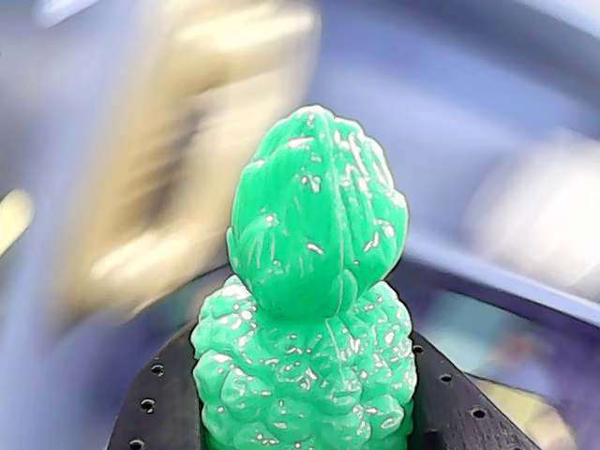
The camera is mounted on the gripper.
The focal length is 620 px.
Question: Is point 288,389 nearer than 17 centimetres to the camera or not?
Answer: yes

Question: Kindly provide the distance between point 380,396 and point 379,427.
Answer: 0.5 centimetres

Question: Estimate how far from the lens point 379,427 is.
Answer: 10.1 centimetres

